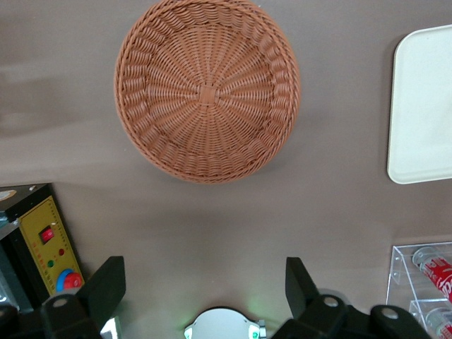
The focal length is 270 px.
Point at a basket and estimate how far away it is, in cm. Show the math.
Location: (207, 77)
Opposite edges: (115, 91), (299, 91)
Size in the image = 299 - 115 = 184 px
Physical size ~ 28.6 cm
Distance from the camera = focal length * physical size / size in the image = 270 * 28.6 / 184 = 42.0 cm
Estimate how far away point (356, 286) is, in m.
0.63
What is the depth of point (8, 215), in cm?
45.1
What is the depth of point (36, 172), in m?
0.55
